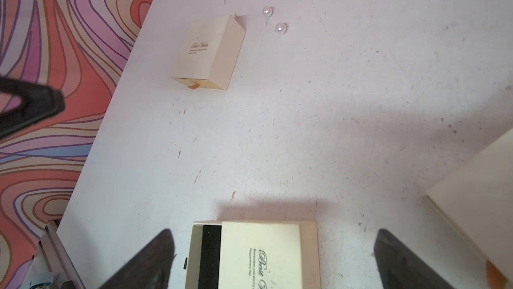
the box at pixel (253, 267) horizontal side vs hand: left
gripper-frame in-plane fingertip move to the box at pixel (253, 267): left 2 centimetres, down 9 centimetres
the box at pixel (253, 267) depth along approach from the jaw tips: 4 centimetres
